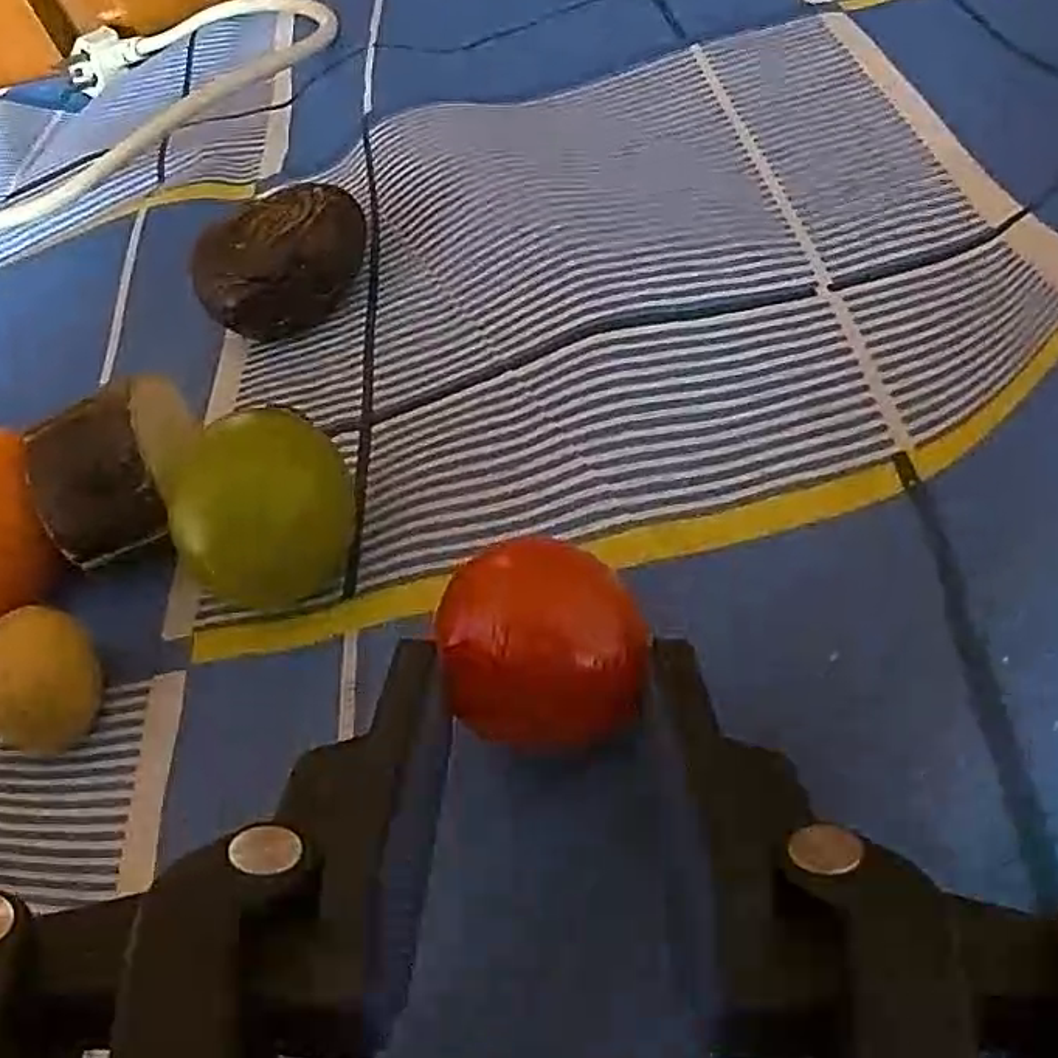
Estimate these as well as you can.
Give your best guess for how wide the dark round fruit at column 281, row 264 is. Use metres. A rough figure will do.
Answer: about 0.04 meters
Out of the dark round fruit at column 281, row 264 and the green fruit at column 264, row 495, which one is the farther away?
Answer: the dark round fruit
Say the depth of the tomato at column 540, row 635. Use metres. A rough figure will do.
Answer: about 0.11 meters
